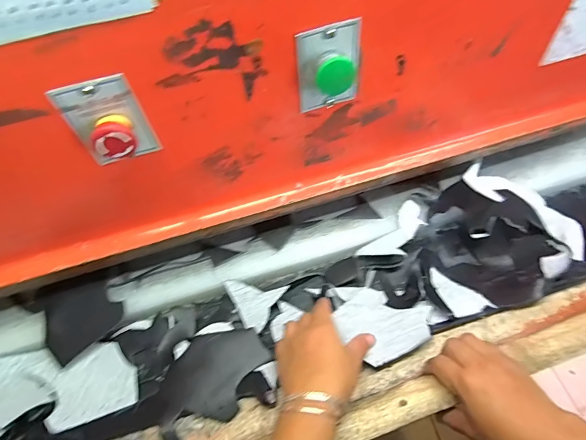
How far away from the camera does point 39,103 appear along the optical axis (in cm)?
31.9

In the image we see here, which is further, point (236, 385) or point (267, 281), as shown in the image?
point (267, 281)

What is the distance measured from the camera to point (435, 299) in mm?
486

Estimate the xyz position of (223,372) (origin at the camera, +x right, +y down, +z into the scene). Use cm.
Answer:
(-8.3, 18.3, 46.1)

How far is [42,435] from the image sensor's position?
444 mm

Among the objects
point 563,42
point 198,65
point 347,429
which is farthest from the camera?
point 563,42

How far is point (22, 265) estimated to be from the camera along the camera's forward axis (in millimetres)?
480

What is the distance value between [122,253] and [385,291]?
34.7 cm

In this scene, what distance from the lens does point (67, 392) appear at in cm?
47.0

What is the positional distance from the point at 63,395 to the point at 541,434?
514mm

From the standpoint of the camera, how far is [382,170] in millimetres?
519

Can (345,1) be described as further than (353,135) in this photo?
No

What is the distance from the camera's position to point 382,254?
1.746 feet

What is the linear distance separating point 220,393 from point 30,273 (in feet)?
0.901

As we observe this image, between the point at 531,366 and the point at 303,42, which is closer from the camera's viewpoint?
the point at 303,42

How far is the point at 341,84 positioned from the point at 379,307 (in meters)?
0.287

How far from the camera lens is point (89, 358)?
0.494 meters

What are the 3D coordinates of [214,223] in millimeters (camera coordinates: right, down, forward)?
(-103, 5, 502)

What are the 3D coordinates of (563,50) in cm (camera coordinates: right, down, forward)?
(32.4, -20.3, 44.8)

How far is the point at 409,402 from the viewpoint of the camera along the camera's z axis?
1.322 ft

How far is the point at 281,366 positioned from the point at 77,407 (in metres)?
0.253

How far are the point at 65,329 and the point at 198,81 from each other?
369mm

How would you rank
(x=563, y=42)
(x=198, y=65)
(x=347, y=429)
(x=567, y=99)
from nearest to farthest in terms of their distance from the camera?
1. (x=198, y=65)
2. (x=347, y=429)
3. (x=563, y=42)
4. (x=567, y=99)
